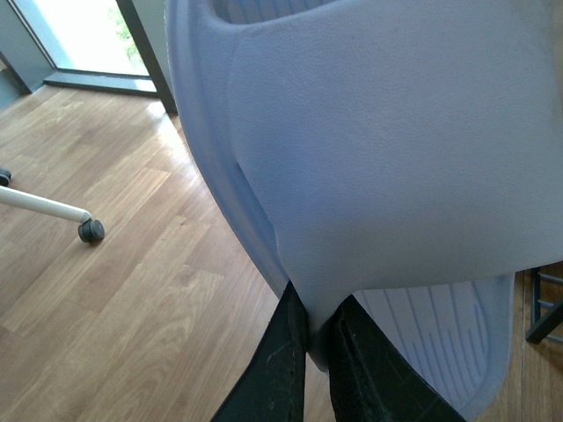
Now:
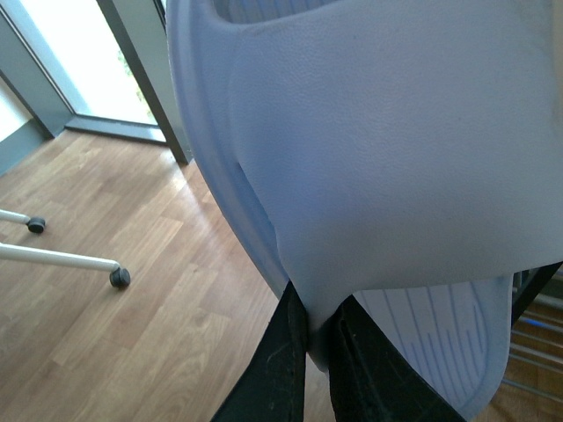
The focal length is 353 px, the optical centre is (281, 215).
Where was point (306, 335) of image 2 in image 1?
on the gripper
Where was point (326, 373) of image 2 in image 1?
on the gripper
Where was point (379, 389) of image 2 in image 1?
on the gripper
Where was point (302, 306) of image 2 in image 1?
on the gripper
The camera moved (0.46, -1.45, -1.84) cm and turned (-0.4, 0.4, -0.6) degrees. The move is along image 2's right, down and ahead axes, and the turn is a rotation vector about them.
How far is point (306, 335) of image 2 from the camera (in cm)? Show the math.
Same point in image 1: it moves with the camera, so can't triangulate
Depth ≈ 7.3 cm
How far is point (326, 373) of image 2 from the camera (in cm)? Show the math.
Same point in image 1: it moves with the camera, so can't triangulate
Depth ≈ 8.0 cm
